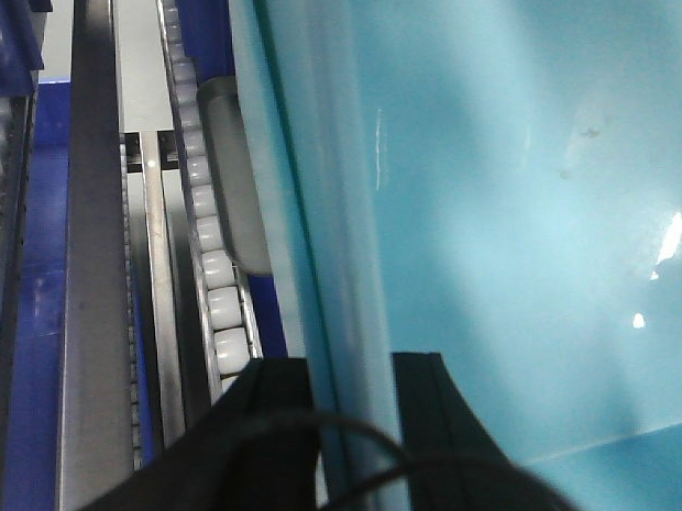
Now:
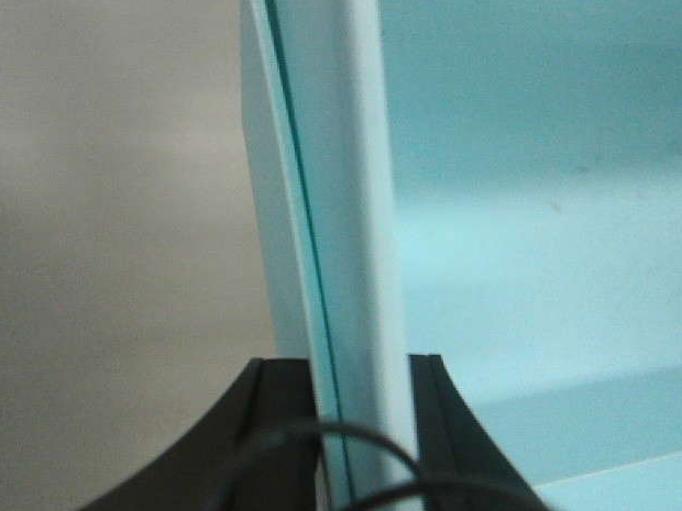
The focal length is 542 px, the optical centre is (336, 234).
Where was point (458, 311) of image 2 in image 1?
[471, 227]
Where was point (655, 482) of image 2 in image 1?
[666, 402]
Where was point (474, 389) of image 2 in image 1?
[485, 307]
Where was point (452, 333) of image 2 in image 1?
[464, 250]
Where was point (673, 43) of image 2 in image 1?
out of view
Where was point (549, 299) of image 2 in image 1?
[567, 215]
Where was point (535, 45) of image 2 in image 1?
out of view
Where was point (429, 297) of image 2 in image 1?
[441, 213]
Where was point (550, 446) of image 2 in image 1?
[561, 364]
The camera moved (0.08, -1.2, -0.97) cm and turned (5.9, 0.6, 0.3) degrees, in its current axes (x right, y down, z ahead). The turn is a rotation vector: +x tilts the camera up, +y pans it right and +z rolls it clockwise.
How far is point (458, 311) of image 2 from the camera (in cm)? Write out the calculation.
In image 1: (471, 227)
Lens distortion: small
Without the rotation = (471, 227) rotated by (-5.9, -0.6, -0.3) degrees = (466, 282)
Disparity in y = 282 - 311 = -29 px
Pixels from centre = 282 - 234 = 48 px
Depth = (focal length * move down - pixels from centre * move ahead) / disparity = (542 * (-1.2) - 48 * (-0.97)) / (-29) = (-650.4 - (-46.56)) / (-29) = -603.84 / (-29) = 20.8 cm
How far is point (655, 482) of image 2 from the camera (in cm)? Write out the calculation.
In image 1: (666, 402)
Lens distortion: small
Without the rotation = (666, 402) rotated by (-5.9, -0.6, -0.3) degrees = (672, 462)
Disparity in y = 462 - 482 = -20 px
Pixels from centre = 462 - 234 = 228 px
Depth = (focal length * move down - pixels from centre * move ahead) / disparity = (542 * (-1.2) - 228 * (-0.97)) / (-20) = (-650.4 - (-221.16)) / (-20) = -429.24 / (-20) = 21.5 cm
